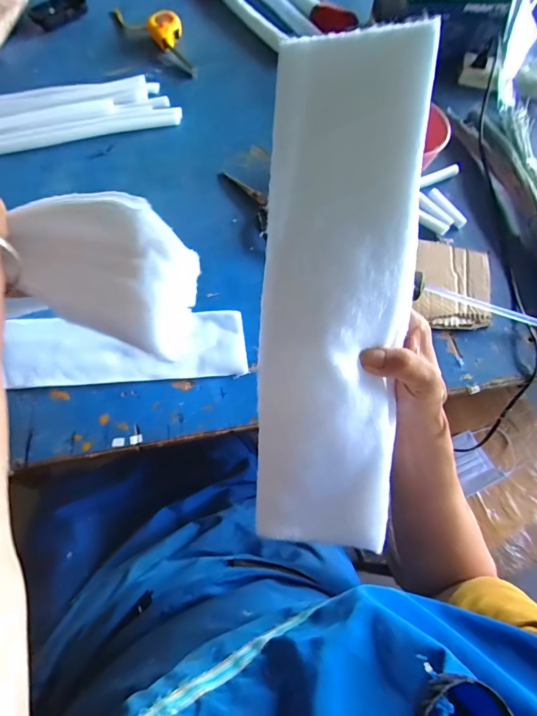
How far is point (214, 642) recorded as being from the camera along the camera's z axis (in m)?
0.24

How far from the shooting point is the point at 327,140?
23.4cm

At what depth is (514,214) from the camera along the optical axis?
57.5 centimetres

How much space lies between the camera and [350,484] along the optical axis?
0.27 meters

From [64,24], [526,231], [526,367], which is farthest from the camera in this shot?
[64,24]

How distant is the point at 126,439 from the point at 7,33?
0.78 meters

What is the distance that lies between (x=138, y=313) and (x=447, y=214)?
18.75 inches

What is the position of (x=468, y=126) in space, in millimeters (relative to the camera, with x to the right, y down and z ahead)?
(352, -408, 667)

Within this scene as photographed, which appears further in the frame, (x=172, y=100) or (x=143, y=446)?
(x=172, y=100)

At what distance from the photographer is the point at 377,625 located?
19.8 cm

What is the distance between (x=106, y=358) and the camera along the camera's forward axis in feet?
1.47

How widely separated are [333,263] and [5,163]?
2.006 ft

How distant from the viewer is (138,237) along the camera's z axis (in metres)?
0.29

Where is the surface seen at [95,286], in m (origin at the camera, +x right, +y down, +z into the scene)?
(-0.139, -0.058, 0.304)

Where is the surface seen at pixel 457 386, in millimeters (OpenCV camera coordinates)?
(230, 35, 462)

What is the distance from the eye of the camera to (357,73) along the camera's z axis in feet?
0.73

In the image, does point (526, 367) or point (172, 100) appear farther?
point (172, 100)

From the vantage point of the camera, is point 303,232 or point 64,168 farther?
point 64,168

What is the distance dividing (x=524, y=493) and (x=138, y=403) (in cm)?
60.0

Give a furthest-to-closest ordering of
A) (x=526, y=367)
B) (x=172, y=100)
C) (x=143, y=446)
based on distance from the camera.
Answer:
1. (x=172, y=100)
2. (x=526, y=367)
3. (x=143, y=446)

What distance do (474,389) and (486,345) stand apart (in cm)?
7.1

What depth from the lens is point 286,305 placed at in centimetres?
25.0
